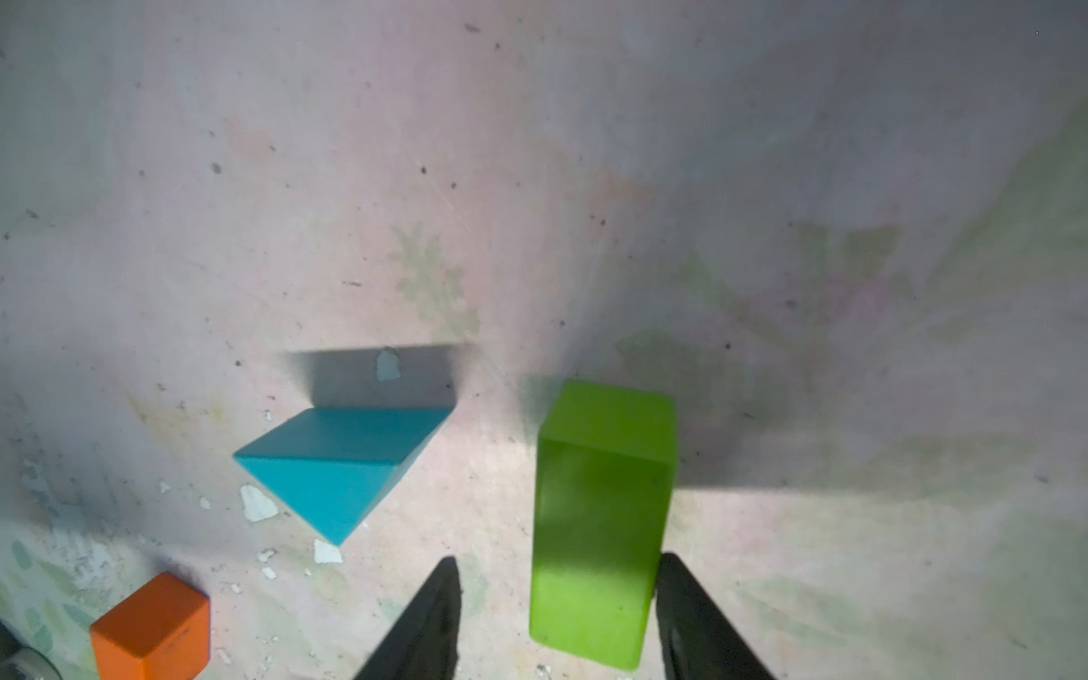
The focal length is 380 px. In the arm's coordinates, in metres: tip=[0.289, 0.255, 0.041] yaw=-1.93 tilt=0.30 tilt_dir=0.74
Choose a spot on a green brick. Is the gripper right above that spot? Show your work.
Green brick: pixel (603, 518)
Where the gripper would land: (548, 565)
Offset right in the picture ≈ 0.013 m
Offset up in the picture ≈ 0.020 m
Picture right, in the arm's axes = (cos(yaw), sin(yaw)) = (cos(-1.93), sin(-1.93)) = (-0.352, -0.936)
Picture up, in the arm's axes = (-sin(yaw), cos(yaw)) = (0.936, -0.352)
Move = offset right · picture right + offset up · picture up = 0.013 · (-0.352, -0.936) + 0.020 · (0.936, -0.352) = (0.014, -0.019) m
Target = tip + move = (0.289, 0.255) + (0.014, -0.019) = (0.303, 0.236) m
Distance to move = √(0.014² + (-0.019)²) = 0.024 m
Lined up (within 0.02 m)? 0.024 ≥ 0.02, so no
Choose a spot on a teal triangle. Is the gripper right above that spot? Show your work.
Teal triangle: pixel (342, 466)
Where the gripper would land: (548, 565)
Offset right in the picture ≈ -0.055 m
Offset up in the picture ≈ 0.019 m
Picture right, in the arm's axes = (cos(yaw), sin(yaw)) = (cos(-1.93), sin(-1.93)) = (-0.352, -0.936)
Picture up, in the arm's axes = (-sin(yaw), cos(yaw)) = (0.936, -0.352)
Move = offset right · picture right + offset up · picture up = -0.055 · (-0.352, -0.936) + 0.019 · (0.936, -0.352) = (0.037, 0.045) m
Target = tip + move = (0.289, 0.255) + (0.037, 0.045) = (0.326, 0.300) m
Distance to move = √(0.037² + 0.045²) = 0.058 m
Lined up (within 0.02 m)? 0.058 ≥ 0.02, so no
